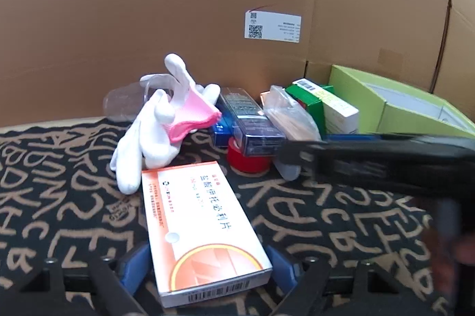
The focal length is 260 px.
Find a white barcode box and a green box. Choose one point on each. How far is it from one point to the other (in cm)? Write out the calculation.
White barcode box: pixel (208, 252), depth: about 13.9 cm
Green box: pixel (312, 104), depth: about 26.6 cm
Offset across the image: about 17.7 cm
Depth offset = 26.6 - 13.9 = 12.7 cm
Total distance = sqrt(offset across the image^2 + depth offset^2) = sqrt(17.7^2 + 12.7^2) = 21.8 cm
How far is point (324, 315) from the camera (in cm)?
5.8
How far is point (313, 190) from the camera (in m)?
0.23
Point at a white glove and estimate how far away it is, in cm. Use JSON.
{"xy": [147, 138], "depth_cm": 20.9}
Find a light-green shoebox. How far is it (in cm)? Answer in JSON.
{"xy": [389, 105], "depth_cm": 20.9}
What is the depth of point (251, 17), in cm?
28.2
